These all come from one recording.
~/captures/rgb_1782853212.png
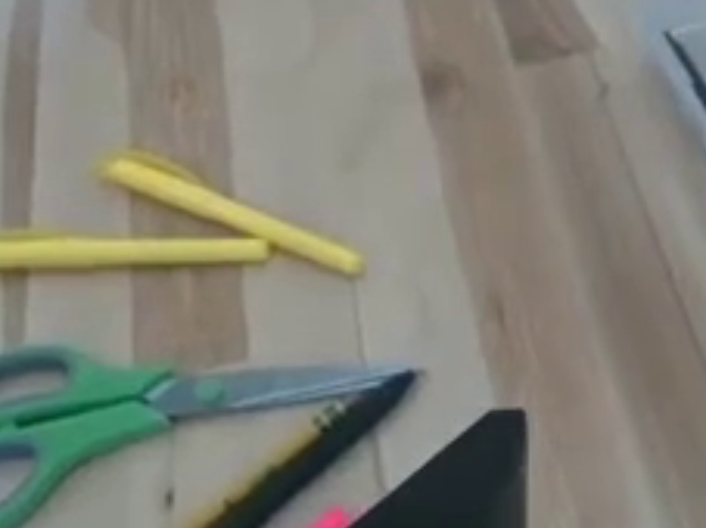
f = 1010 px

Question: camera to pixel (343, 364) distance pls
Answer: 0.387 m

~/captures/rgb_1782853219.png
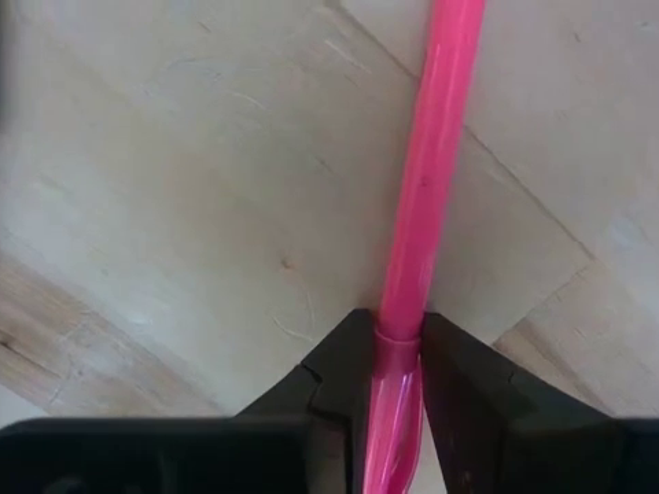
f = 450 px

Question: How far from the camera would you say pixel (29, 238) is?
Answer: 0.110 m

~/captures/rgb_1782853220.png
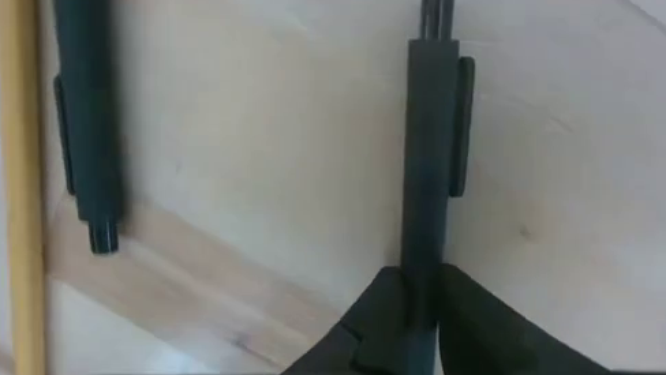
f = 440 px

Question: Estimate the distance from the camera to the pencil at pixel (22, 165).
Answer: 0.097 m

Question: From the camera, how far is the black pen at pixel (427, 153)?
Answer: 0.082 m

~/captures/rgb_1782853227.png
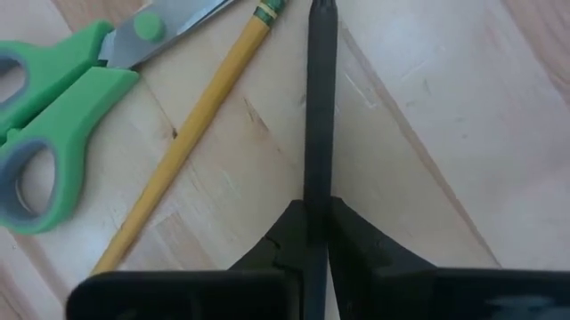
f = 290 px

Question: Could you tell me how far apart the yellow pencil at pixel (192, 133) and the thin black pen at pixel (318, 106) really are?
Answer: 0.046 m

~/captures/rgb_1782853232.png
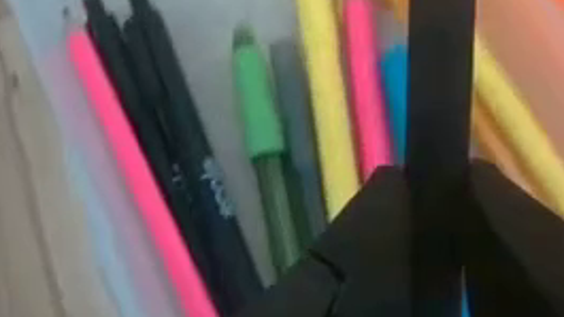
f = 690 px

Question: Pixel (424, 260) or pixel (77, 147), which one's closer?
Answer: pixel (424, 260)

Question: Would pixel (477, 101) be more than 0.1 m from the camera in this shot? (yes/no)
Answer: yes

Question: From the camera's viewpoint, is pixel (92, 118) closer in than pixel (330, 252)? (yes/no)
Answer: no

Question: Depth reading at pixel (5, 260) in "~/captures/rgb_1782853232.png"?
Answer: 0.216 m

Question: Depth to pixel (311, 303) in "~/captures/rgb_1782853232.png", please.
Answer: 0.066 m

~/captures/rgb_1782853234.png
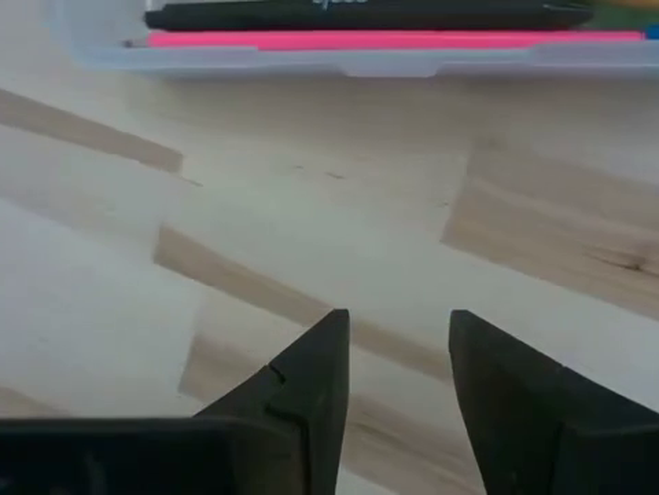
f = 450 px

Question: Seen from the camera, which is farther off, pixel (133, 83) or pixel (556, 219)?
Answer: pixel (133, 83)

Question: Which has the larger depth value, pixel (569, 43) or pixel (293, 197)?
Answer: pixel (293, 197)

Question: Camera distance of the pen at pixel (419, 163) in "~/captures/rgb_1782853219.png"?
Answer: 0.088 m

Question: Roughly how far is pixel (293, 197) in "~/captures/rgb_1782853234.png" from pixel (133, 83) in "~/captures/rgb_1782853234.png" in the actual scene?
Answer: 0.078 m

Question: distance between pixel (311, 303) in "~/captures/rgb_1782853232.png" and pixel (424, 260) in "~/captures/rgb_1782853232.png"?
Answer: 0.036 m

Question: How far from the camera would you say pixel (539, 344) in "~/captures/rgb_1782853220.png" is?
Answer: 0.064 m

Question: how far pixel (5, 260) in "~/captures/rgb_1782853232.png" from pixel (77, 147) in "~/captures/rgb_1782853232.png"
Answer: 0.038 m

